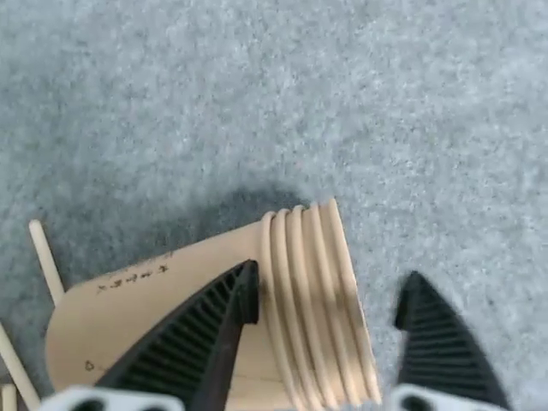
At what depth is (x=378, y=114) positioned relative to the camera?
0.564 ft

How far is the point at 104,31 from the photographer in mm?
184

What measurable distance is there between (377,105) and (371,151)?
2.1 cm

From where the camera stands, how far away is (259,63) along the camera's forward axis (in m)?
0.177

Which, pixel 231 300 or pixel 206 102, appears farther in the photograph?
pixel 206 102

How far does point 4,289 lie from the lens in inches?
7.09

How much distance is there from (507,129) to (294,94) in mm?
94

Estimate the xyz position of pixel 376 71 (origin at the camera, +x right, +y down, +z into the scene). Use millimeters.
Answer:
(41, -60, 172)

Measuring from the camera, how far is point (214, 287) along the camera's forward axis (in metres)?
0.112

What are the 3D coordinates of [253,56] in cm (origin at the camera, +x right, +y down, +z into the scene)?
(-1.4, -6.8, 17.7)

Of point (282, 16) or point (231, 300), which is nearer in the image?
point (231, 300)

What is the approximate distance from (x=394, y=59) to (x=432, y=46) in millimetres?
17

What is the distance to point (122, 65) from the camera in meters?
0.183

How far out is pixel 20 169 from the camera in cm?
18.5

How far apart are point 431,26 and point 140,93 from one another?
135mm

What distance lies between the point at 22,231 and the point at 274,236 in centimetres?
12.5

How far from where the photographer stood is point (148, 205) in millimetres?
180

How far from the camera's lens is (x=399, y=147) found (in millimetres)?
171

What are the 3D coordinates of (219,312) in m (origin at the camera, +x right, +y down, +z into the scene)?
(-0.017, 0.029, 0.103)

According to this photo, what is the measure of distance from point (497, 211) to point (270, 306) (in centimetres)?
10.6

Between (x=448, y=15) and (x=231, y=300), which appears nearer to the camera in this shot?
(x=231, y=300)
